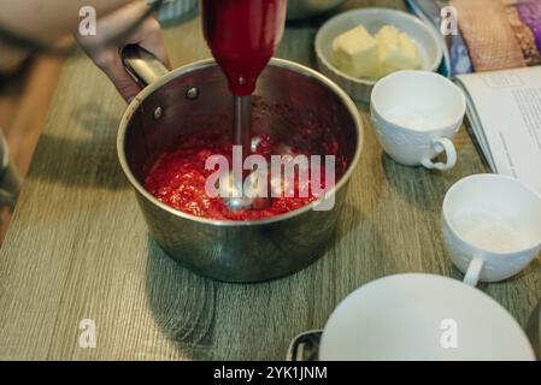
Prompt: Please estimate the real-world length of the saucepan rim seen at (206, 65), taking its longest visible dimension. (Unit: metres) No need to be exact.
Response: 0.18 m

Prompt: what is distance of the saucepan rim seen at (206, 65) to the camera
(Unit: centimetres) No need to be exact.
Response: 73 cm

